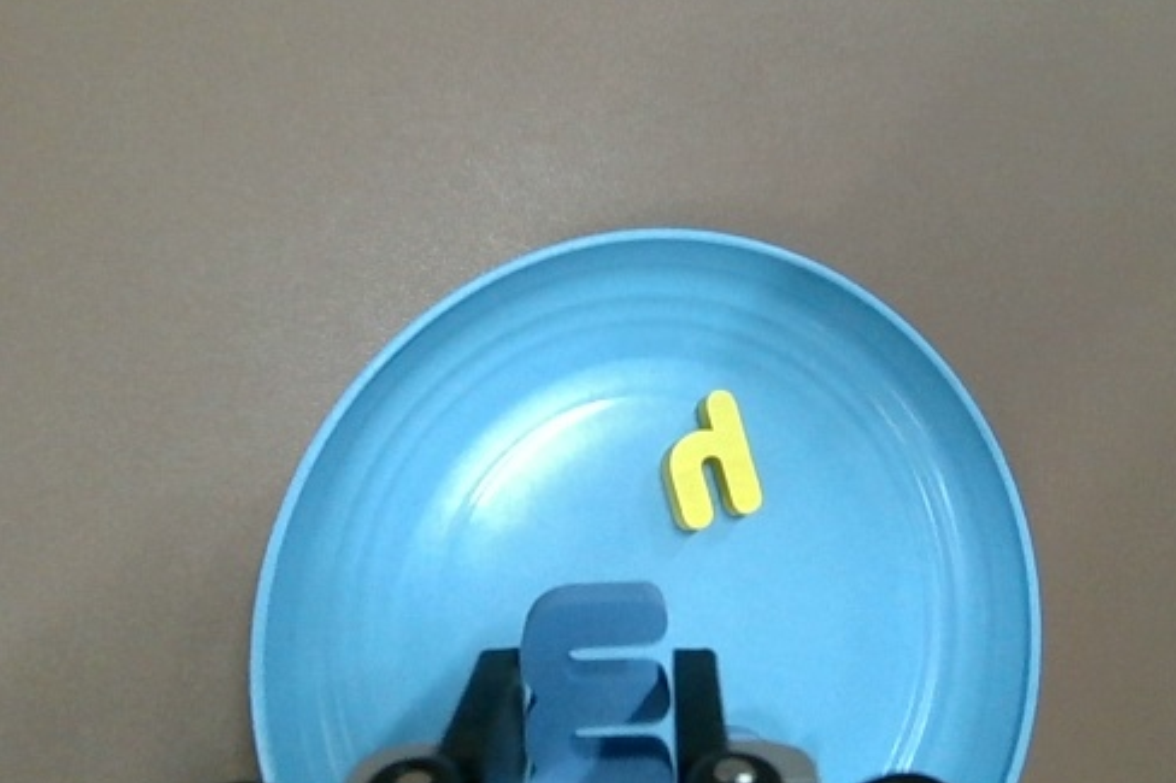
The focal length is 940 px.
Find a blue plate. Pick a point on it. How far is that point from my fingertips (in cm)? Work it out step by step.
Where the fingertips would meet: pixel (596, 695), depth ≈ 16.4 cm
Blue plate: pixel (478, 473), depth ≈ 23.5 cm
Forward = object depth − fingertip depth = 23.5 − 16.4 = 7.1 cm
Right of the fingertips ≈ -3.5 cm
Down from the fingertips ≈ -3.0 cm
Total distance = √(forward² + right² + down²) = √(7.1² + (-3.5)² + (-3.0)²) = 8.5 cm
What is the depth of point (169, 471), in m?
0.220
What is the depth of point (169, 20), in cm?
23.4
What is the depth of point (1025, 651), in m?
0.247
